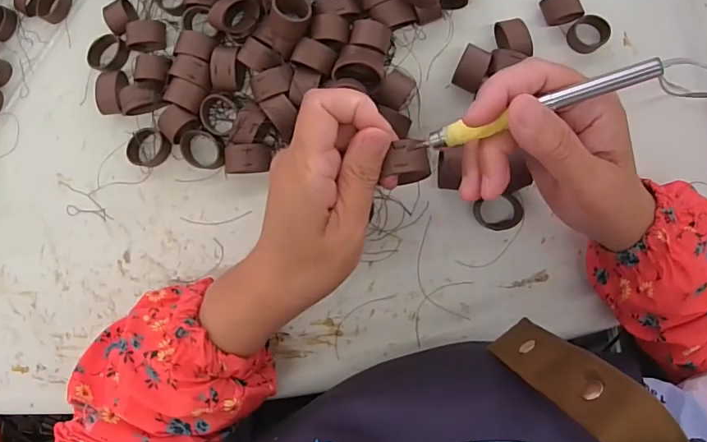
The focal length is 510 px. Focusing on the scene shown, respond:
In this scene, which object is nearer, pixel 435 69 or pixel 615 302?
pixel 615 302

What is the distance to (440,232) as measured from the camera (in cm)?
34.8

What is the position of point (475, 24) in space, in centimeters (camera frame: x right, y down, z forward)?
(9.2, -14.0, 33.8)

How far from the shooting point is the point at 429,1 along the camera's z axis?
1.031 feet

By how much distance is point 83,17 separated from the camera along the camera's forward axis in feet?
1.146

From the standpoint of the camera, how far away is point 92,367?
0.307 meters

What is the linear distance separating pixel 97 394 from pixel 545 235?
0.329m

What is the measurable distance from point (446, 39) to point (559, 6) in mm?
90

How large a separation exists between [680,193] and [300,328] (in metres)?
0.279

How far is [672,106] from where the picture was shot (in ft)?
1.079

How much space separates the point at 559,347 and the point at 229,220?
0.236 meters

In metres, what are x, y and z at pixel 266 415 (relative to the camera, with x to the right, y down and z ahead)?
(-0.060, 0.142, 0.344)

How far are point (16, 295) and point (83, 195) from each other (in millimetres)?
116

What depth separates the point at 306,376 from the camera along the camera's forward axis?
1.162 ft

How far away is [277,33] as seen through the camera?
1.059ft

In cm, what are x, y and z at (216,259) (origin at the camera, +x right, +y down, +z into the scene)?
(-9.9, 2.8, 35.5)

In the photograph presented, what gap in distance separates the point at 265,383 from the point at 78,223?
198mm

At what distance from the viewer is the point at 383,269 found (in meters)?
0.351

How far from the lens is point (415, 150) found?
26.2cm
